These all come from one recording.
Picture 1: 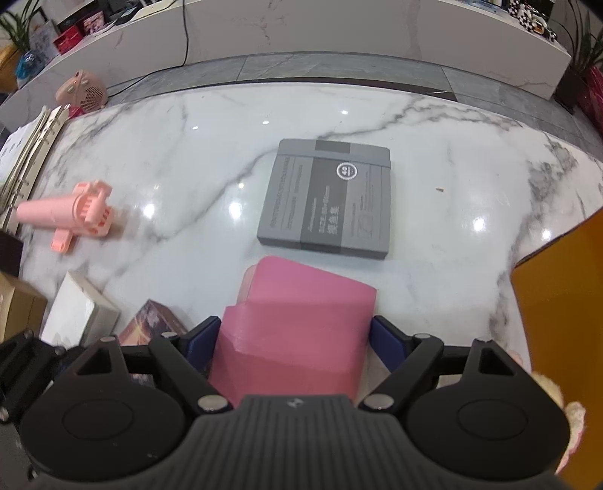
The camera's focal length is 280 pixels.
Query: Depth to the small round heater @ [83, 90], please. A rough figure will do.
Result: It's 844 mm away.
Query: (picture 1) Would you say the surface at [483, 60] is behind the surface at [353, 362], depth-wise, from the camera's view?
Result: yes
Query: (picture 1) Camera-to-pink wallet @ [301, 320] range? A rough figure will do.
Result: About 128 mm from the camera.
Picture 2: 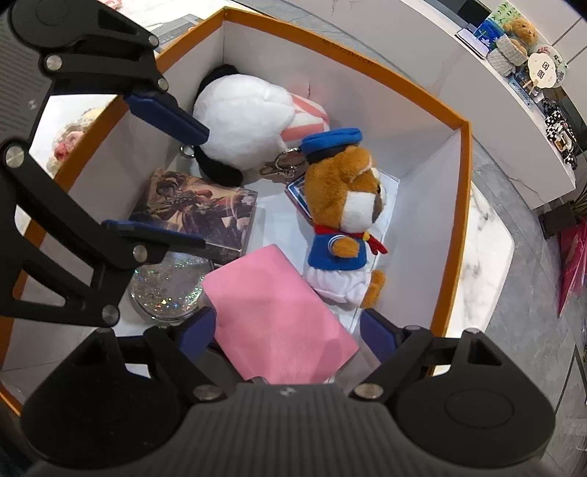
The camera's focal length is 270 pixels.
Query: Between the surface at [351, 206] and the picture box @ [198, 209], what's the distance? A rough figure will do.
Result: roughly 110 mm
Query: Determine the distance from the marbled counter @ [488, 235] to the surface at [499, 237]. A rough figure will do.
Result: About 27 mm apart.
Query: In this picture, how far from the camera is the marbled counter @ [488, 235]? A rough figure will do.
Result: It's roughly 294 mm from the lens.
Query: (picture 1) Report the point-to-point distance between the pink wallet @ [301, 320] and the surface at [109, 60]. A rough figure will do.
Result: 1491 mm or so.
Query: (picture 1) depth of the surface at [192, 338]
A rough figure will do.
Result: That's 98 mm.
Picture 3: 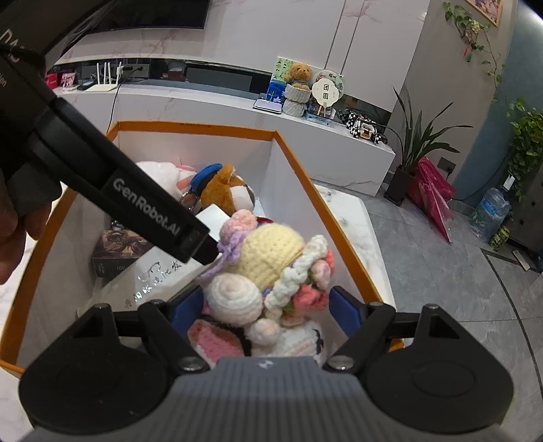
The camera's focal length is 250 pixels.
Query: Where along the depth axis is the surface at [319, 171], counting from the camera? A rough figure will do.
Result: It's about 1368 mm away.
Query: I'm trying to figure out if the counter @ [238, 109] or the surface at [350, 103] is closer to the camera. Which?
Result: That's the counter @ [238, 109].
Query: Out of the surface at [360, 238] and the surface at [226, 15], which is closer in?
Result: the surface at [360, 238]
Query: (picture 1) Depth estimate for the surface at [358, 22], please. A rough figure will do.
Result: Somewhere near 759 mm.
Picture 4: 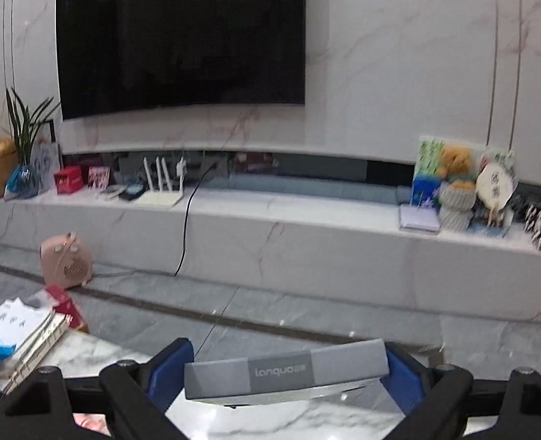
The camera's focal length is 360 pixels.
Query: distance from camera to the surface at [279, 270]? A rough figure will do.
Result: Looks like 1392 mm.
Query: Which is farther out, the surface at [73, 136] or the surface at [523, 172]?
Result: The surface at [73, 136], I'd say.
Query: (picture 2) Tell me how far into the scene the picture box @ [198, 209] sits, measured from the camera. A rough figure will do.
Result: Roughly 198 mm.
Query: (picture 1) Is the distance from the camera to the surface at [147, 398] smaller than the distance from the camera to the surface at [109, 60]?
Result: yes
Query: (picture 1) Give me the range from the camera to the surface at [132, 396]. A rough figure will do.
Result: 53 mm.
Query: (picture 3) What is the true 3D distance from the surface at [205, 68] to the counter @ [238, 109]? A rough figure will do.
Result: Around 454 mm, point to point.
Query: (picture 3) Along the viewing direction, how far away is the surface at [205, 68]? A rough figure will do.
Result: Roughly 1299 mm from the viewpoint.
